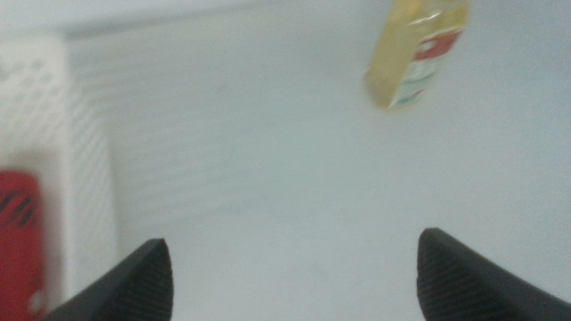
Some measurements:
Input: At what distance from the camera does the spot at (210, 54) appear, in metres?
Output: 0.506 m
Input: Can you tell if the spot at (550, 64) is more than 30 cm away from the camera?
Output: yes
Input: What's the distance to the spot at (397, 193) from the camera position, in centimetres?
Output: 42.8 cm
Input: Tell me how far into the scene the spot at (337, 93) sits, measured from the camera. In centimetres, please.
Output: 48.6 cm
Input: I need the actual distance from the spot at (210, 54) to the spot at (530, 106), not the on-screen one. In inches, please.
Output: 15.5 in
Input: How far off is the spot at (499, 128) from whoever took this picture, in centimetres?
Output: 47.0 cm
